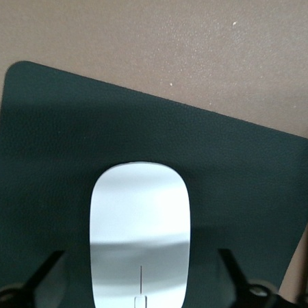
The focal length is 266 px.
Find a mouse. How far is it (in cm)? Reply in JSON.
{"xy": [139, 238], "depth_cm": 15.0}
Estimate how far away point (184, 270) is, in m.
0.160
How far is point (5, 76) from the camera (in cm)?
14.3
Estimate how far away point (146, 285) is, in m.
0.158
